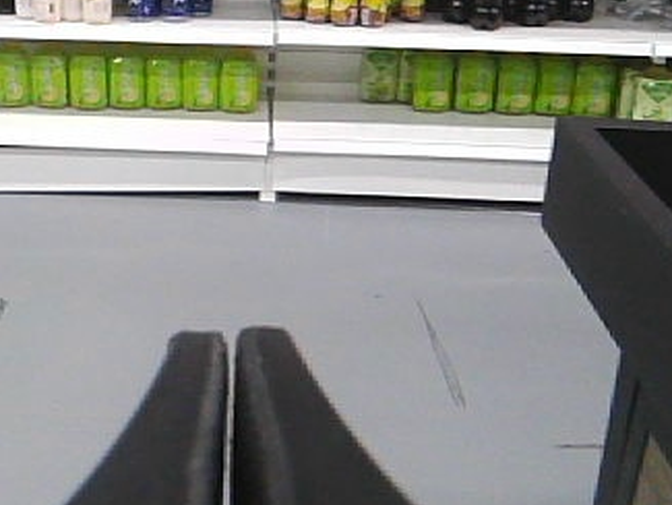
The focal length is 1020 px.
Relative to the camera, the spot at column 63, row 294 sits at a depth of 6.7 feet.
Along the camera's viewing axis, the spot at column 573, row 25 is 8.5 feet out.
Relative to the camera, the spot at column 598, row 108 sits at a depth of 8.8 feet.
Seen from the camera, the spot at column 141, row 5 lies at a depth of 7.9 feet.
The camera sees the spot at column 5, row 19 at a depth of 7.8 feet.
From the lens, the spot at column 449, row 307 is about 6.9 feet away.
